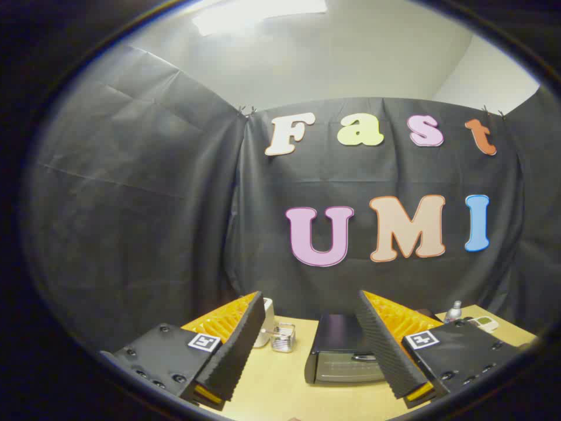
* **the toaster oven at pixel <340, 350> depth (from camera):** 280 mm
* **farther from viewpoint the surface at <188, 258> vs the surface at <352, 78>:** the surface at <352, 78>
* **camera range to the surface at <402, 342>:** 54 mm
